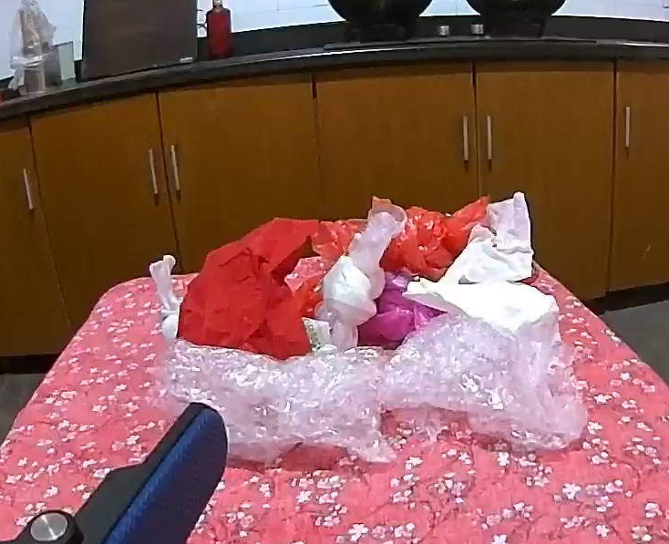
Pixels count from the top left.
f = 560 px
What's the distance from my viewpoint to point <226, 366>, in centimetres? 37.1
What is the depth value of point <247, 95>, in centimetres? 125.8
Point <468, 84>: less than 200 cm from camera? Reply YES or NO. YES
